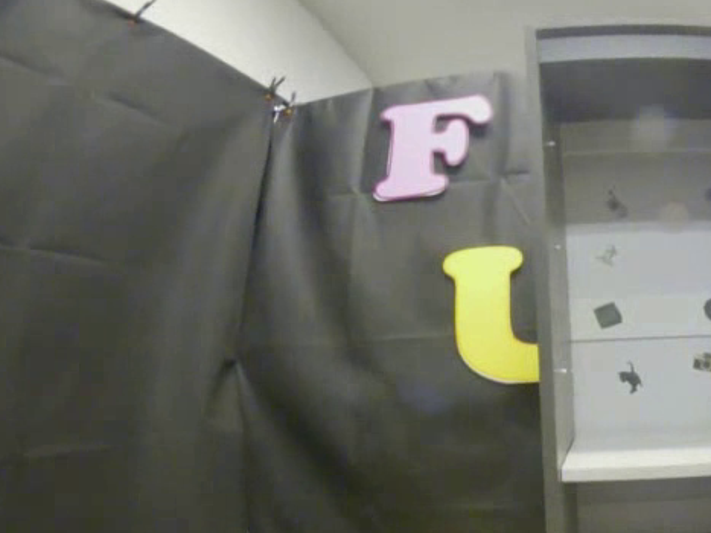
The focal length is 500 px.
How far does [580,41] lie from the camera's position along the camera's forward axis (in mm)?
581

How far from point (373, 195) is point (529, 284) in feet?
1.53

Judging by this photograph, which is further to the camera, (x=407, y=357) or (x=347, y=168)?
(x=347, y=168)

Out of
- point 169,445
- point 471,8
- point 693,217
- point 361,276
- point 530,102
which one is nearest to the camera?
point 530,102

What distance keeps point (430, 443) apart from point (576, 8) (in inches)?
95.41

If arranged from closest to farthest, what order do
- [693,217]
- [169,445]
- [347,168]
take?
[693,217] < [169,445] < [347,168]

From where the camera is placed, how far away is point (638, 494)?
1.892 ft

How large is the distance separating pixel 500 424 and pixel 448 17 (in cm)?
243.5

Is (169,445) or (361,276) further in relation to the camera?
(361,276)

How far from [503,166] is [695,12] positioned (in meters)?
1.89

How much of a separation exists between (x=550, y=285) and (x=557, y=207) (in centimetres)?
21.8

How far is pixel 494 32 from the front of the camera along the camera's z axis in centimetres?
240.4

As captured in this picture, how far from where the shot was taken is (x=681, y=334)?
630 mm

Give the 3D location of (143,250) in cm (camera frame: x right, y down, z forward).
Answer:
(-47.5, -6.3, 101.0)

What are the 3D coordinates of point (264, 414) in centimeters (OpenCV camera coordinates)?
(-23.7, 38.1, 111.4)

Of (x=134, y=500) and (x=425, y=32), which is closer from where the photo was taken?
(x=134, y=500)

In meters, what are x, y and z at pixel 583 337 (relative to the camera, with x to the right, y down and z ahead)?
(0.362, 0.124, 0.705)

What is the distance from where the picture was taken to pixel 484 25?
2.36 metres

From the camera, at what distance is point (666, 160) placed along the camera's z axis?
0.73 meters

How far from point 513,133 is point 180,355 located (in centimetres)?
95.2

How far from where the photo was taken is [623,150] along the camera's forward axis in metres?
0.78

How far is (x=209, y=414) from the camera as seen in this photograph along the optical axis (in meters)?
1.04

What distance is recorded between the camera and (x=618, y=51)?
0.55 m
